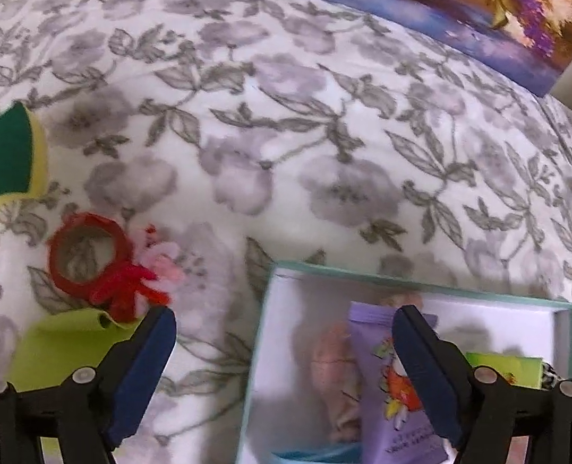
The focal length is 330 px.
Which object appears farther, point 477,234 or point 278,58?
point 278,58

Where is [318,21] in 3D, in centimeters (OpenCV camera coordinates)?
(3.6, -22.6, 29.8)

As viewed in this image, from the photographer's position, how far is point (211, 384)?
0.582 feet

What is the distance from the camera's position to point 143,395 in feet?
0.26

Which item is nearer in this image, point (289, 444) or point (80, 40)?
point (289, 444)

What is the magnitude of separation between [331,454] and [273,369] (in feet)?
0.21

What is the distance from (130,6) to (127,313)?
1.070ft

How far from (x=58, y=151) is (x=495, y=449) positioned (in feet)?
0.96

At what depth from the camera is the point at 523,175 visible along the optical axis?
0.28 m

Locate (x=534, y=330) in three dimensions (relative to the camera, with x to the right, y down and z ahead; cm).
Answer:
(22.5, 9.1, 22.3)

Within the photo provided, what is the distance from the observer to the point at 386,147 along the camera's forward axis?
25.4 centimetres

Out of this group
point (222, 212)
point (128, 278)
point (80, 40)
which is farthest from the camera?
point (80, 40)

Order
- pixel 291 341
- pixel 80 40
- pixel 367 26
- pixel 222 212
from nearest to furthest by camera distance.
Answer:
pixel 291 341
pixel 222 212
pixel 80 40
pixel 367 26

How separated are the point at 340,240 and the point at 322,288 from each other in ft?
0.12

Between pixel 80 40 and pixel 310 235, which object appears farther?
pixel 80 40

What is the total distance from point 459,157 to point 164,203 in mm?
254

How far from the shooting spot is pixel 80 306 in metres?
0.18

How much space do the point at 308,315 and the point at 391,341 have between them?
0.06 m

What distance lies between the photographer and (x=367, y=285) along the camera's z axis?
19.7 cm

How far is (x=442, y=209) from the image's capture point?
0.24 m

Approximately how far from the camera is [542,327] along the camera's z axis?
0.23m

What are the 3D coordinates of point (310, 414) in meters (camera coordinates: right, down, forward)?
(0.015, 0.112, 0.178)

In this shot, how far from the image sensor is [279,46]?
10.75 inches
